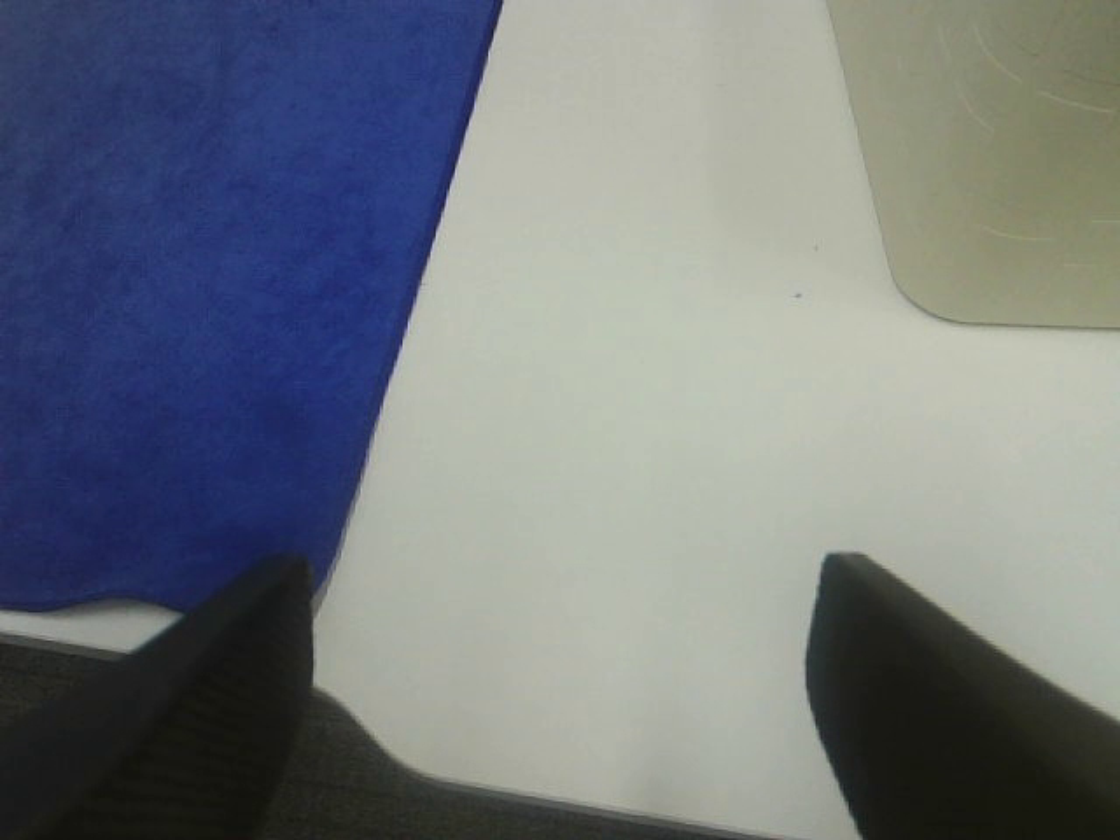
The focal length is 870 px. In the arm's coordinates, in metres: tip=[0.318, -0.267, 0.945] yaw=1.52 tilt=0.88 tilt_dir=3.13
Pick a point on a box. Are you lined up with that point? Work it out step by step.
Box: at (980, 158)
Going straight down, the gripper lands at: (575, 783)
Gap right in the picture ≈ 0.159 m
Gap up in the picture ≈ 0.210 m
Picture right, in the arm's axes = (cos(yaw), sin(yaw)) = (cos(1.52), sin(1.52)) = (0.051, 0.999)
Picture up, in the arm's axes = (-sin(yaw), cos(yaw)) = (-0.999, 0.051)
Move = gap right · picture right + gap up · picture up = 0.159 · (0.051, 0.999) + 0.210 · (-0.999, 0.051) = (-0.202, 0.170) m
Target = tip + move = (0.318, -0.267) + (-0.202, 0.170) = (0.116, -0.097) m
Length of the move = √((-0.202)² + 0.170²) = 0.264 m
Lined up (within 0.02 m)? 0.264 ≥ 0.02, so no
